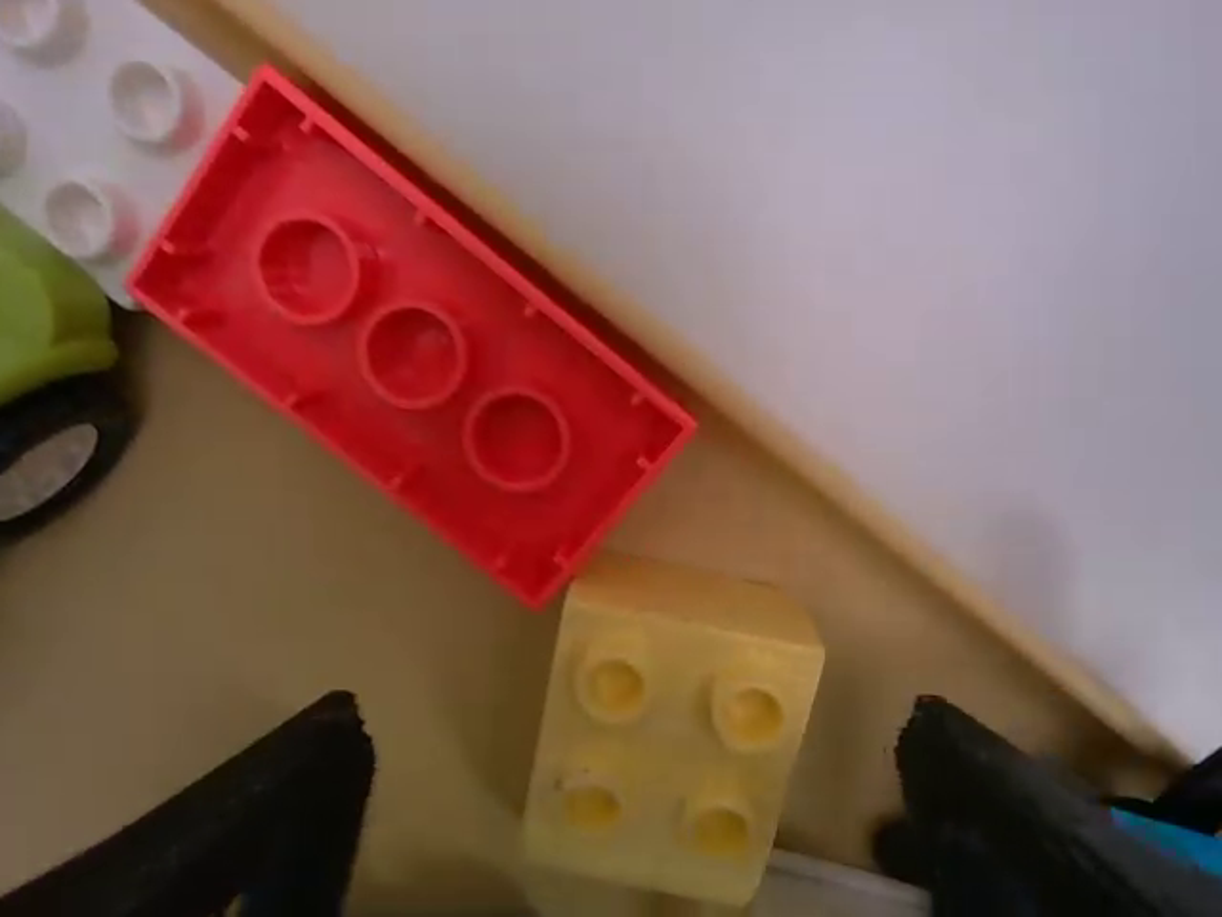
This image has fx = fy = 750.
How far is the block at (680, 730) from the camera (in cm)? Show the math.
Real span: about 3.2 cm
Endpoints: (547, 703), (796, 755)
Apparent span = sqrt((796 - 547)^2 + (755 - 703)^2) = 254 px
Distance = focal length * real span / apparent span = 750 * 3.2 / 254 = 9.4 cm
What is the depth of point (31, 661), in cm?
11.9
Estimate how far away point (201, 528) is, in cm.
11.1
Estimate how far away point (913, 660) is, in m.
0.110
